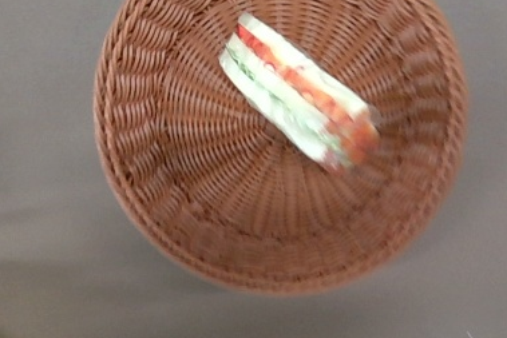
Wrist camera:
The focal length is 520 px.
To put the round reddish-brown wicker basket at (157, 114) dead centre, is aiming the camera a bit more to the left the correct fix?
1: yes 2: no
1
Relative to the round reddish-brown wicker basket at (157, 114), is steering to the right a move away from or toward it?
1: away from 2: toward
1
